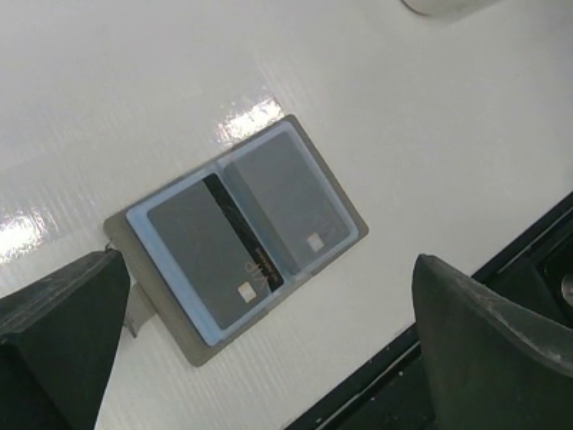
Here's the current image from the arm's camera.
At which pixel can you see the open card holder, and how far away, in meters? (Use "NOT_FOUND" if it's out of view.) (159, 309), 0.328 metres
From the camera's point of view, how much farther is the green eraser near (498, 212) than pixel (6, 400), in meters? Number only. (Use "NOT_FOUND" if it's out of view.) NOT_FOUND
